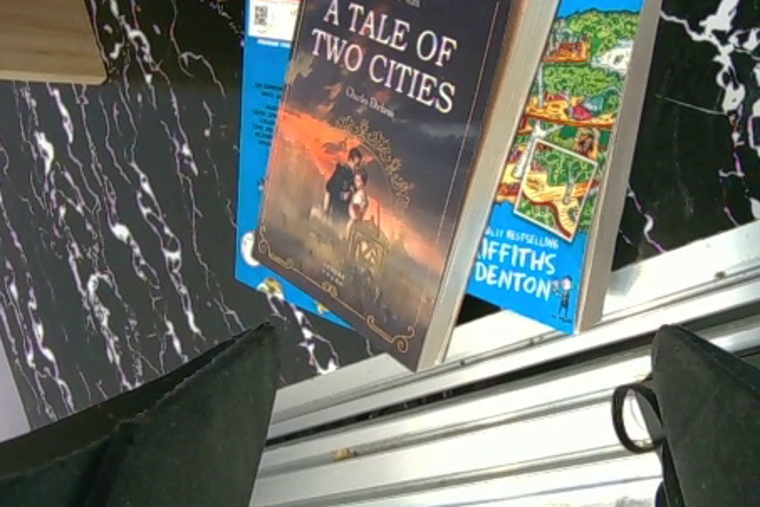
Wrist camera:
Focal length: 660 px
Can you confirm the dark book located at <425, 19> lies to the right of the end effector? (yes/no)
no

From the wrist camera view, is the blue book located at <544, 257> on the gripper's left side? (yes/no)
no

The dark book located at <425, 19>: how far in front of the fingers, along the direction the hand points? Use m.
0.20 meters

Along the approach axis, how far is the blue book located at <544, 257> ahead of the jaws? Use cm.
12 centimeters

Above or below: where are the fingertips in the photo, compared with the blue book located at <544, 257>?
below

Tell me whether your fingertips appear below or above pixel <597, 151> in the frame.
below

